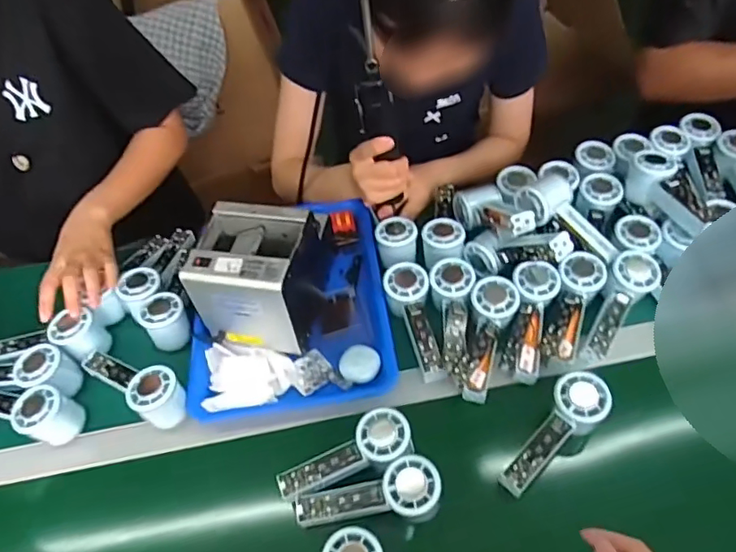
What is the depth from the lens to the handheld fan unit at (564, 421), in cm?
58.7
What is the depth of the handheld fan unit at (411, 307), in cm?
68.5
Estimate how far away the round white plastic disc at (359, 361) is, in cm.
67.0
